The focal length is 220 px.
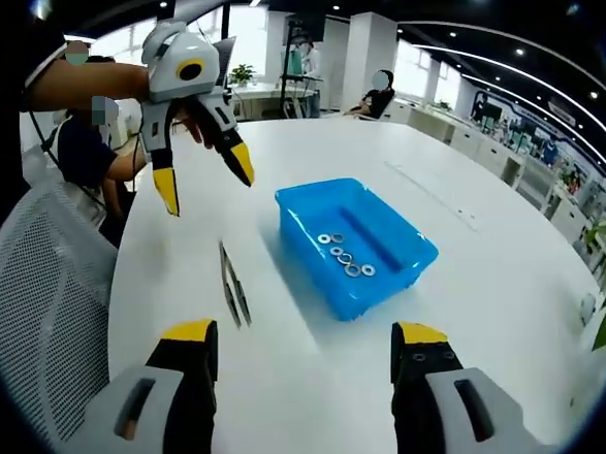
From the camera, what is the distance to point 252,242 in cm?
26.6

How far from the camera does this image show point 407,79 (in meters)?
3.753

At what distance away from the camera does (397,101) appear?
9.107 feet

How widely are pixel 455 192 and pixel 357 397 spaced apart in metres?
0.502

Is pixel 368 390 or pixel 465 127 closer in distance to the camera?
pixel 368 390

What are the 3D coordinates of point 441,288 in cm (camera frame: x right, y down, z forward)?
(17.2, 7.7, 22.5)

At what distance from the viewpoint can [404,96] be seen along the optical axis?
3.965 meters

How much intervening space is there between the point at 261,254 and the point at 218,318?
94mm

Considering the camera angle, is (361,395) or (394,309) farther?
(394,309)

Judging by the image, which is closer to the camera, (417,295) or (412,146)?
(417,295)

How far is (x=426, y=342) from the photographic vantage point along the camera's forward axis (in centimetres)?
7.0

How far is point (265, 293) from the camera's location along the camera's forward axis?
0.698 feet

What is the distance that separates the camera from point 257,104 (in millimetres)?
2503

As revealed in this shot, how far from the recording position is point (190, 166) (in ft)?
1.404

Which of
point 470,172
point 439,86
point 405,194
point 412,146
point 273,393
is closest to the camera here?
point 273,393

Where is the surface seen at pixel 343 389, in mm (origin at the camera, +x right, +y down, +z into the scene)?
(32, 134, 141)

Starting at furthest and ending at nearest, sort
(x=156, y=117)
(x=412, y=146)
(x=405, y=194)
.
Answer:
1. (x=412, y=146)
2. (x=405, y=194)
3. (x=156, y=117)

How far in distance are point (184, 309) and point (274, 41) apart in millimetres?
4408

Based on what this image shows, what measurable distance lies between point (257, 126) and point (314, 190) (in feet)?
1.770

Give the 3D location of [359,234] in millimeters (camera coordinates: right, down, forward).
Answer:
(76, 10, 288)

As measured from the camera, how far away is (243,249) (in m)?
0.257

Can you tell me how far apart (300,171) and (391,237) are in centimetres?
23.9

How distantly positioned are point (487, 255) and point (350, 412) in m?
0.331
